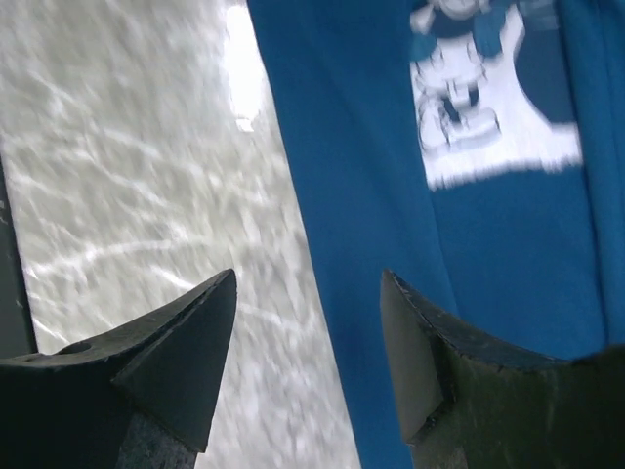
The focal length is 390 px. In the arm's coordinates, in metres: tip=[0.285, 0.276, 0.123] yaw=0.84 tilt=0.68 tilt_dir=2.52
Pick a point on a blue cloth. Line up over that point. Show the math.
Blue cloth: pixel (500, 249)
Where the gripper would land: (328, 228)
Offset right in the image ≈ 0.111 m
Offset up in the image ≈ -0.012 m
Image right, in the arm's axes = (cos(yaw), sin(yaw)) = (cos(0.84), sin(0.84)) = (0.667, 0.745)
Image up, in the arm's axes = (-sin(yaw), cos(yaw)) = (-0.745, 0.667)
Move = offset right · image right + offset up · image up = 0.111 · (0.667, 0.745) + (-0.012) · (-0.745, 0.667) = (0.083, 0.075) m
Goal = tip + move = (0.285, 0.276) + (0.083, 0.075) = (0.368, 0.351) m
Length of the move = √(0.083² + 0.075²) = 0.112 m
Lined up before moving (within 0.02 m)? 0.112 ≥ 0.02, so no
